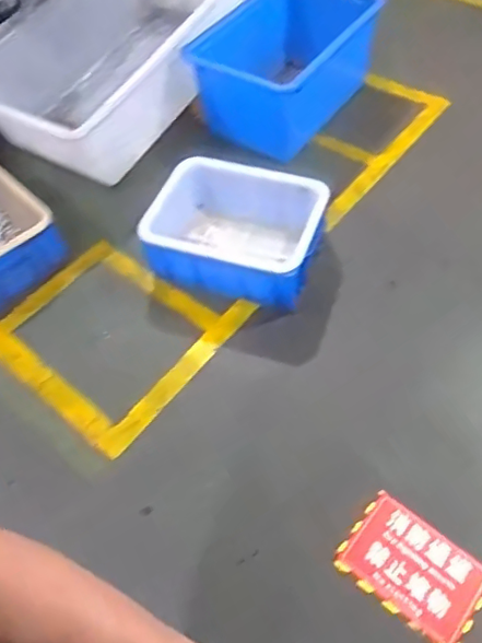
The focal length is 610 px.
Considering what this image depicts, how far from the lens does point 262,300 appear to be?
169.3cm

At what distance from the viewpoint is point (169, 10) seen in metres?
2.346

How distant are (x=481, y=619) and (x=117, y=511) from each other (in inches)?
32.03

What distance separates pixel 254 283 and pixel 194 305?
18.9 cm

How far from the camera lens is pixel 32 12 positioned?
81.69 inches

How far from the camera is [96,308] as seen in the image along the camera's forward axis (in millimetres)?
1750

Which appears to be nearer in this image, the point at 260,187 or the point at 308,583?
the point at 308,583

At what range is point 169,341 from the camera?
5.588 ft

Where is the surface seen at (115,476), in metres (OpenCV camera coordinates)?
(-0.299, 0.365, 1.518)

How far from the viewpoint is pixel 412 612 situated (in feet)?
4.226

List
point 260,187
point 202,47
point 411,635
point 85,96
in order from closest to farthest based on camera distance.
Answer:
point 411,635 < point 260,187 < point 202,47 < point 85,96

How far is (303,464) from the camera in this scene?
143.7 cm

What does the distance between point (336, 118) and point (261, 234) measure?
62.9 cm

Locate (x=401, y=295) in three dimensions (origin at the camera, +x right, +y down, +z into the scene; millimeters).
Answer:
(449, -75, 1674)

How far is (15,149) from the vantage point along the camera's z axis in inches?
78.46

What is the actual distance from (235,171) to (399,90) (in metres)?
0.823

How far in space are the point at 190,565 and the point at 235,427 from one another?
12.92 inches

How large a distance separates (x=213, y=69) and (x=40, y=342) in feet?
3.266

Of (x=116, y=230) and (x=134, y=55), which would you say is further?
(x=134, y=55)

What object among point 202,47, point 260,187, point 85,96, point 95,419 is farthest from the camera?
point 85,96

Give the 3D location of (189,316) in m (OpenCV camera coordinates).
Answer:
(-0.144, -0.019, 1.744)

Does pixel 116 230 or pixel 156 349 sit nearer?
pixel 156 349

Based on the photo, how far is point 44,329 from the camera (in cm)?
172.0
